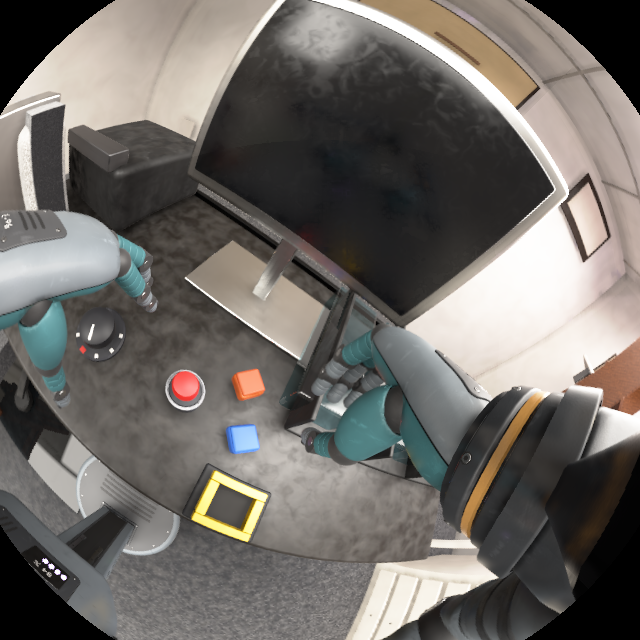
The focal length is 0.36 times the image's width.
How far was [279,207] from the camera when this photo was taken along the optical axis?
0.385m

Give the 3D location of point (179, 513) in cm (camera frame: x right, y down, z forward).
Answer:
(-24.7, 34.1, 24.5)

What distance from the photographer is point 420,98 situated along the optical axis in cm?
19.4

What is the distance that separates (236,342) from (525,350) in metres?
2.980

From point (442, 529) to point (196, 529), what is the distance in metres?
1.997

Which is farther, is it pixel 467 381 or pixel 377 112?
pixel 377 112

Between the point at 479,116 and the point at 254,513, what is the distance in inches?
28.99

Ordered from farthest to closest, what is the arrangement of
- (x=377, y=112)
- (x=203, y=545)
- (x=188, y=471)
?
(x=203, y=545) → (x=188, y=471) → (x=377, y=112)

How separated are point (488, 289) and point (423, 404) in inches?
88.56

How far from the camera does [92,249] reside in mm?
66

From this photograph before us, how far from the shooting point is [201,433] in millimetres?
356

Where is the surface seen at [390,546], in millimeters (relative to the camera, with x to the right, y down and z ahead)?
(191, 612, 380)

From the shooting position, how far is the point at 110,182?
309mm

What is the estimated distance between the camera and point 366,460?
455 millimetres

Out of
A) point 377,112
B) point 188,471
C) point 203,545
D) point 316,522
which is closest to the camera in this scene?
point 377,112

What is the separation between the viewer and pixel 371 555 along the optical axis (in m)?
0.347

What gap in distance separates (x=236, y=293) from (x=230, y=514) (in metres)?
0.497

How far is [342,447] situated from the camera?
104 millimetres

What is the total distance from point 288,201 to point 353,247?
0.146 metres

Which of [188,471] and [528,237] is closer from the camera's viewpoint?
[188,471]

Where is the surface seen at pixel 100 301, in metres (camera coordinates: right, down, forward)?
(-0.488, -0.041, 0.342)

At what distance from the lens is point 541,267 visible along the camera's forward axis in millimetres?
1340
